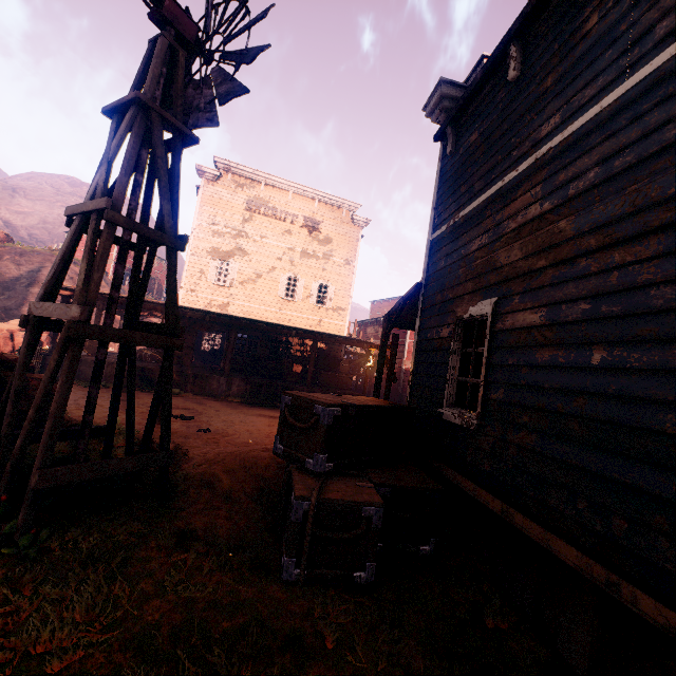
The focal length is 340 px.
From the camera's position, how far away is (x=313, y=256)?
21.3 meters

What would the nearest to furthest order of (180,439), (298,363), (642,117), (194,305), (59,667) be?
1. (59,667)
2. (642,117)
3. (180,439)
4. (194,305)
5. (298,363)

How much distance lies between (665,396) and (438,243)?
471 centimetres

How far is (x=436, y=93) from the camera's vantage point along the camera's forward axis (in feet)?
22.8

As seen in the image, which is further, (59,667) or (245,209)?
(245,209)

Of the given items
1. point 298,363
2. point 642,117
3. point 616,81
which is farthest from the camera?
point 298,363

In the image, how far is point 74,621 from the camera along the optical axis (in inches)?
104

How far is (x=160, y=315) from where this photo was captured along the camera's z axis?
77.2 ft

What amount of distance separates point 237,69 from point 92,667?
7086mm

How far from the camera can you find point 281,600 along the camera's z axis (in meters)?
3.17

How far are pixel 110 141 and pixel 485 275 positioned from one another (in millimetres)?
5509

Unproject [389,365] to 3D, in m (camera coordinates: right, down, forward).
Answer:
(1.45, 0.79, 9.59)

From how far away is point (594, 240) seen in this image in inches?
121

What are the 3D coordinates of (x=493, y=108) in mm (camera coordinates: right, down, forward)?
(2422, -3571, 5254)

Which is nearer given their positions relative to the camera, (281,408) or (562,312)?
(562,312)

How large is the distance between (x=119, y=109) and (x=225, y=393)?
12.5 m

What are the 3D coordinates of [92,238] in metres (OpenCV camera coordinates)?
(-3.04, -1.24, 4.18)

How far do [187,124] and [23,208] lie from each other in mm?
89825

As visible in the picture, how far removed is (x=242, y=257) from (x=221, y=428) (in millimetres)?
12790

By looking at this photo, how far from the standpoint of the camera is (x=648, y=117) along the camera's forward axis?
2.78 metres

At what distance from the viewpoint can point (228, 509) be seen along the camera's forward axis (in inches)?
189

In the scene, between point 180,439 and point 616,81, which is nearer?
point 616,81

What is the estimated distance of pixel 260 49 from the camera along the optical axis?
16.5 feet
